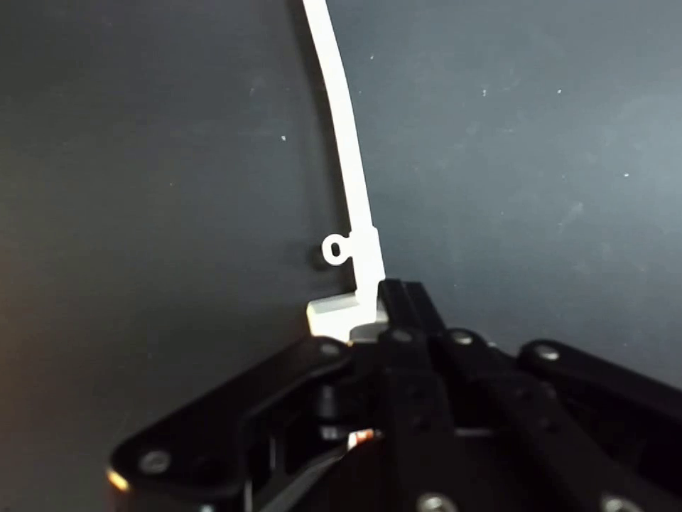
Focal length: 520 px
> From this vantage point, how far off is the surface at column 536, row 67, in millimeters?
259
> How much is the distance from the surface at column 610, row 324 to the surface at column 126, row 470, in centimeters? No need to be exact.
26
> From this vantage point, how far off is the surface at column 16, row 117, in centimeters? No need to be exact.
23
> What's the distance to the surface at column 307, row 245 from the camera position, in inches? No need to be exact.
10
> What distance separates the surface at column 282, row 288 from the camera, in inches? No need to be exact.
10
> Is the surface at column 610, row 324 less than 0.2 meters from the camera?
No.
